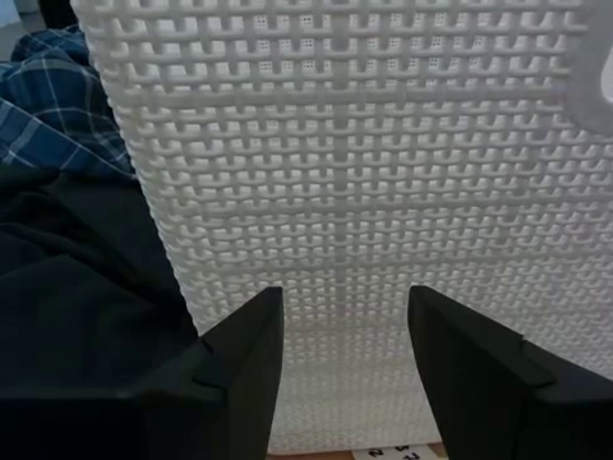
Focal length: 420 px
Compute the depth difference, the spot at pixel x=64, y=386 minus the spot at pixel x=296, y=92. Use centimeters. No need to be exact.
Answer:
7
distance from the spot at pixel x=469, y=122 to the spot at pixel x=526, y=216? Use centimeters. No need to be exact.
Answer:
4
What's the depth of the spot at pixel x=526, y=216 in this frame? Use centimeters. No need to be exact.
Answer:
11
What is the distance between the camera and the spot at pixel x=418, y=226? Use centimeters. No need to be exact.
Answer:
11
From the spot at pixel x=296, y=92, how far is the spot at pixel x=64, y=386? Use centimeters. No need to be exact.
Answer:
15
Say how far the spot at pixel x=496, y=155 is from the spot at pixel x=155, y=145. Use centimeters. No need to be exact.
Answer:
8
How far into the scene is the spot at pixel x=496, y=155, counting from the camera? Use centimeters. No need to be exact.
Answer:
10
The spot at pixel x=469, y=122 is less than 6 cm from camera, true?
Answer:
No.
